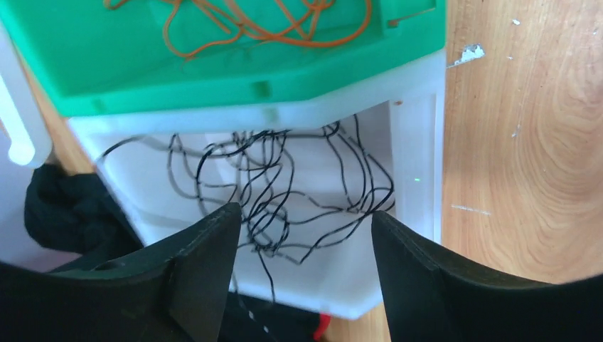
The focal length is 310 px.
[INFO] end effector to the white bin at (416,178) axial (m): 0.011
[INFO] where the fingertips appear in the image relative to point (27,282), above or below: above
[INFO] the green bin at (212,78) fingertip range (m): 0.074
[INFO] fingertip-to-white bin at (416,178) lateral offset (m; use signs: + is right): 0.053
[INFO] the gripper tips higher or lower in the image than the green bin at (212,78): lower
